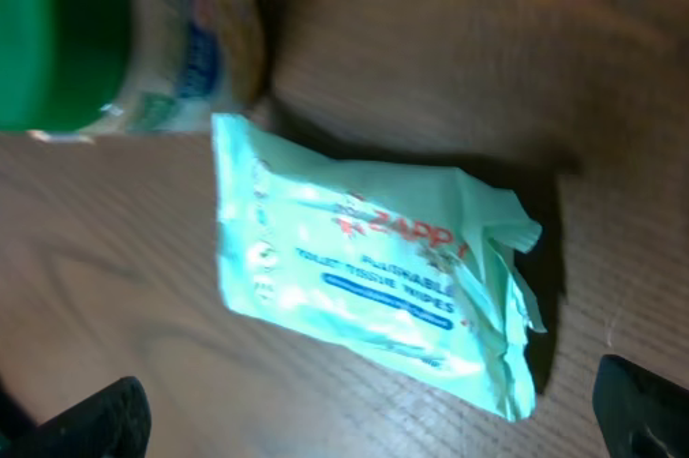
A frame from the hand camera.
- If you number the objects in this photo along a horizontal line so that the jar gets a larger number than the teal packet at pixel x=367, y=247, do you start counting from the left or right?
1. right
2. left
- 1. right
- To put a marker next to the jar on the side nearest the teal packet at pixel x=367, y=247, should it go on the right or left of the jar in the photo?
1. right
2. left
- 1. right
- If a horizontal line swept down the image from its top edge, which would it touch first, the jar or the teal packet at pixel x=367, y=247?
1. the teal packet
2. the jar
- 2. the jar
